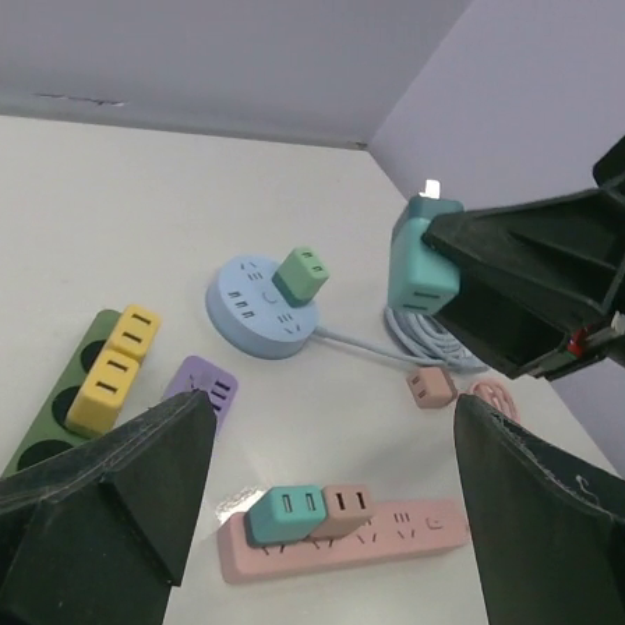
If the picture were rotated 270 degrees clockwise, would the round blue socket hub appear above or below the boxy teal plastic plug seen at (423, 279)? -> below
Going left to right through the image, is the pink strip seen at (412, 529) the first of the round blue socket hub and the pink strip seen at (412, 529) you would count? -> no
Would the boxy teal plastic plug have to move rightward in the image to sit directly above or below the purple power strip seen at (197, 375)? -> no
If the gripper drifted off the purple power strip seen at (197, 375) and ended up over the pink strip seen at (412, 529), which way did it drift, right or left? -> right
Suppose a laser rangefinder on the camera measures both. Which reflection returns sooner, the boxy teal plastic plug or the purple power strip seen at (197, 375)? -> the boxy teal plastic plug
